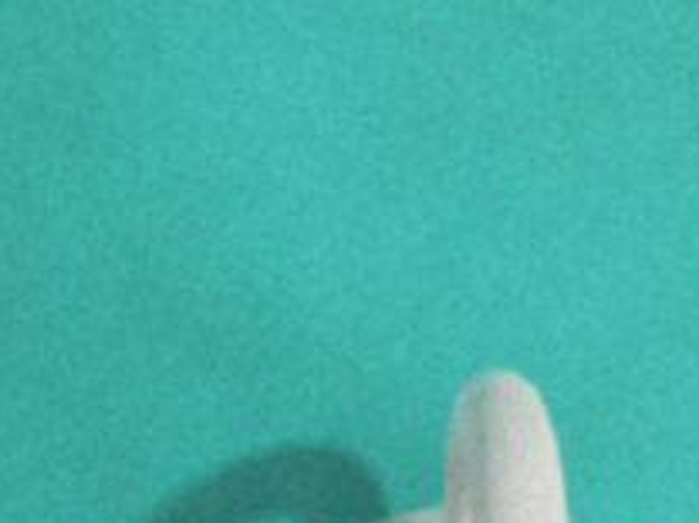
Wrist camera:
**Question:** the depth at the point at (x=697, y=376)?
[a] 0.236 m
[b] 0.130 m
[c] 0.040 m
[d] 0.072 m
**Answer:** a

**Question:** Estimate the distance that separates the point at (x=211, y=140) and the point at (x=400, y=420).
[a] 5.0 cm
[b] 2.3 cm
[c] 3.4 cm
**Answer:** a

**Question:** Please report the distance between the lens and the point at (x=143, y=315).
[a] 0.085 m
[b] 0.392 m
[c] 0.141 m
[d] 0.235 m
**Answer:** d

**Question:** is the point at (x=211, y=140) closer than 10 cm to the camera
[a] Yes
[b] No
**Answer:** b

